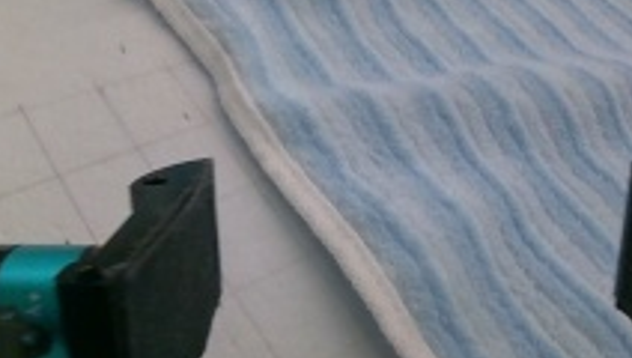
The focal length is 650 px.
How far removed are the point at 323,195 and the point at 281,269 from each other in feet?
0.071

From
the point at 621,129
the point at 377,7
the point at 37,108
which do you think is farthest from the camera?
the point at 377,7

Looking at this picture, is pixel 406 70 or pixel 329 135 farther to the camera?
pixel 406 70

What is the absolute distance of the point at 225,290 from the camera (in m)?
0.144

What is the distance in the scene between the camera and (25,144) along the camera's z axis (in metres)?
0.161

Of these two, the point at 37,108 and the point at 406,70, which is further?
the point at 406,70

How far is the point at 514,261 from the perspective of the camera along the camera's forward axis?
156 millimetres

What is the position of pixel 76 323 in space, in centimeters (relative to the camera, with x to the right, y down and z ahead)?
(-2.5, 1.5, 7.0)

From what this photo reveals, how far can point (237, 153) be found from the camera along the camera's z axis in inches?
6.69

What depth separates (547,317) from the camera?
0.487 feet

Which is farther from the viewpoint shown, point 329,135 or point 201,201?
point 329,135

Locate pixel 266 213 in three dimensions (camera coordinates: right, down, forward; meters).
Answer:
(-0.012, 0.008, 0.159)

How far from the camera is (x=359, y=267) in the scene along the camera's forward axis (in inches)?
5.78

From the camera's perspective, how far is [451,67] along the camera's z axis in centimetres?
20.4

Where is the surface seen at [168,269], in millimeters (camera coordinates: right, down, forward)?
(-18, 11, 80)

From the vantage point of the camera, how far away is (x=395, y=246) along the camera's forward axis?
151 mm

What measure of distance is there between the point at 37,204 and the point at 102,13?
0.073 meters

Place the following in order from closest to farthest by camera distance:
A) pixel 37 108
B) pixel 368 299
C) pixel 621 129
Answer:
pixel 368 299
pixel 37 108
pixel 621 129

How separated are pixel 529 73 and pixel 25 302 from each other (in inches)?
6.54

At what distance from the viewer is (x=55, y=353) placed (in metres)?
0.076

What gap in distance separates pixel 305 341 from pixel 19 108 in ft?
0.309

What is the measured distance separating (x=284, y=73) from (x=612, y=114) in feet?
0.337

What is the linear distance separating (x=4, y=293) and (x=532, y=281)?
0.385 ft
